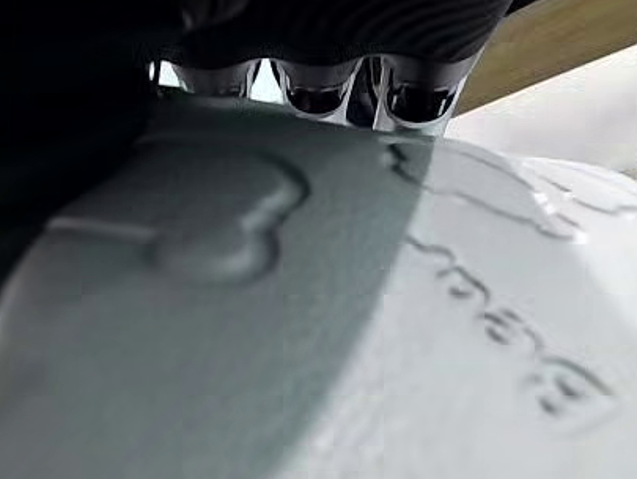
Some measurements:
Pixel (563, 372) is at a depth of 7 centimeters.
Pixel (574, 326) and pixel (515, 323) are 1 centimeter apart.
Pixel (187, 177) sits 7 centimeters from the camera.
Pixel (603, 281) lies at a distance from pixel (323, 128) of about 5 centimeters.
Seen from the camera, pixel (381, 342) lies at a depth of 6 centimeters.
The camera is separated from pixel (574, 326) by 8 centimeters.
